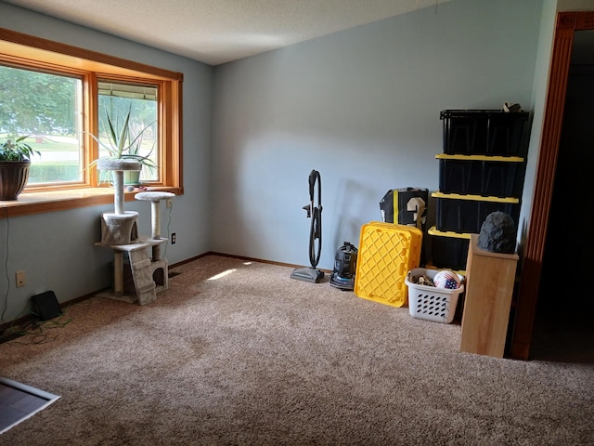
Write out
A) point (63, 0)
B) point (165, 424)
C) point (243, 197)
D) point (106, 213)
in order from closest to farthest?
point (165, 424) < point (63, 0) < point (106, 213) < point (243, 197)

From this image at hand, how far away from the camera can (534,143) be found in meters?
3.03

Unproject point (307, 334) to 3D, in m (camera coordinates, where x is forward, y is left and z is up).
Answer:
(2.88, -0.07, -0.74)

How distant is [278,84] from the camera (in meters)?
4.32

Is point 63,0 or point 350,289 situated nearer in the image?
point 63,0

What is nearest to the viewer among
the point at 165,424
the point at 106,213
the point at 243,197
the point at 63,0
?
the point at 165,424

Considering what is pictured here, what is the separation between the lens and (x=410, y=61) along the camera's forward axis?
12.5ft

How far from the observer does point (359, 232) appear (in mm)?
4207

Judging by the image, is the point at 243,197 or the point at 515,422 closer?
the point at 515,422

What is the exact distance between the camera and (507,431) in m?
1.95

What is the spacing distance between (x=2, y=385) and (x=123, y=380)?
1.93ft

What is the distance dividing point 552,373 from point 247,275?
2.59m

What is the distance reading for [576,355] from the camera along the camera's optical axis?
2.73 metres

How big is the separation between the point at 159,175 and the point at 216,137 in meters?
0.78

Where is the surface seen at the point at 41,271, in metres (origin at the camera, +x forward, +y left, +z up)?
(3.03, 1.80, -0.34)

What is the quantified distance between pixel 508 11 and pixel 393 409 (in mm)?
3202

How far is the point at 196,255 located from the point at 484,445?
3475 millimetres

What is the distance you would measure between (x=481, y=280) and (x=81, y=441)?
2.25m

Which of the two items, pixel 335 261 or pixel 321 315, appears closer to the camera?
pixel 321 315

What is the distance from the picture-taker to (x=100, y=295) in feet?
11.2

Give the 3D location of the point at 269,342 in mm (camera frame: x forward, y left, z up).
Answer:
(2744, 174, -758)

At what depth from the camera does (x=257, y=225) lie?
463cm

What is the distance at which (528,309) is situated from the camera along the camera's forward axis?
2604mm
